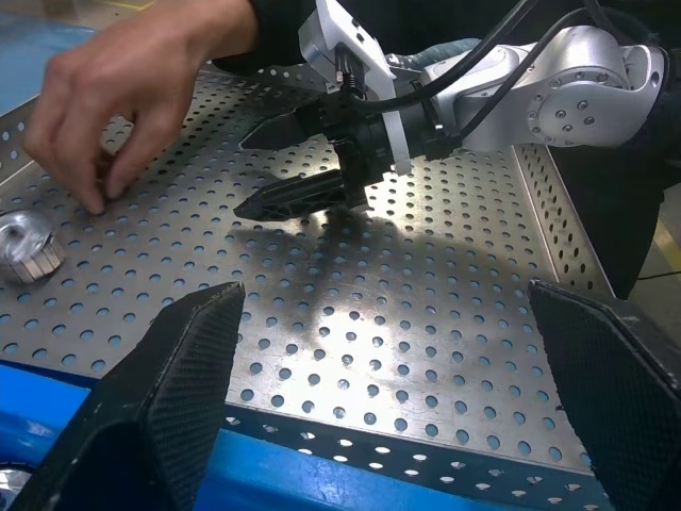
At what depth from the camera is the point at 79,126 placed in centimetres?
24.4

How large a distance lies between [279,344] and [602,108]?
22.5 centimetres

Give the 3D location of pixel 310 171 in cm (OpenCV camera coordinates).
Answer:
(-2.3, -7.3, 34.3)

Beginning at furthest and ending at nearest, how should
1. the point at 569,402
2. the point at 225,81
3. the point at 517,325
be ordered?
the point at 225,81
the point at 517,325
the point at 569,402

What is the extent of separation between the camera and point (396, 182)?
34.5cm

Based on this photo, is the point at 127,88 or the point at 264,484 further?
the point at 127,88

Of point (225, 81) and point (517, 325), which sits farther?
point (225, 81)

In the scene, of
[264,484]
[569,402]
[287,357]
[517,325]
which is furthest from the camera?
[517,325]

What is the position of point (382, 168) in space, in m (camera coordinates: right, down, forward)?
(0.028, -0.058, 0.263)

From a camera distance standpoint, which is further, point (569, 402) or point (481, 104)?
point (481, 104)

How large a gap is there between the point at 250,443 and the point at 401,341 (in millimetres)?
124

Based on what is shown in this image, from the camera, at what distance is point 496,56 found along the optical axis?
25.2 centimetres

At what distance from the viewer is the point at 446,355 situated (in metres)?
0.226

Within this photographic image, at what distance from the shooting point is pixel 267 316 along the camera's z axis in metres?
0.233

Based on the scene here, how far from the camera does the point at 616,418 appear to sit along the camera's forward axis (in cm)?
7.0

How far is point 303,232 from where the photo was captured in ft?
0.941

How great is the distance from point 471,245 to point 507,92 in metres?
0.105

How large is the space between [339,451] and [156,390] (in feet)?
0.408

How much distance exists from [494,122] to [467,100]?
24 millimetres

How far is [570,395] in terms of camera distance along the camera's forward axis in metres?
0.085

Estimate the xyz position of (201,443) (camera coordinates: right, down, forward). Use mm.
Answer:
(-25, 33, 75)

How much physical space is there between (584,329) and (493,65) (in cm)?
21.9

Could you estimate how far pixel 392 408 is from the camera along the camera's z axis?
201 millimetres
